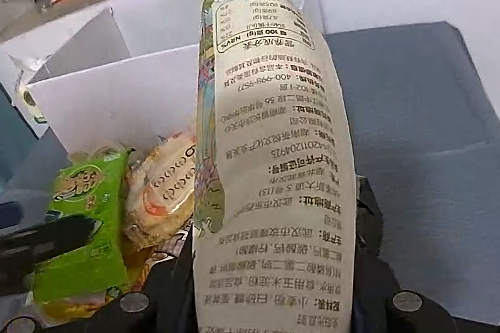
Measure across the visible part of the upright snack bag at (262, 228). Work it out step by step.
Actual size ≈ 3.7 cm
Edges: (196, 221), (355, 239)
Apparent size = sqrt((355 - 196)^2 + (239 - 221)^2) = 160 px
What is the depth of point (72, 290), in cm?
21.7
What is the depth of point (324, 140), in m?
0.090
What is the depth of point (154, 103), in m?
0.327
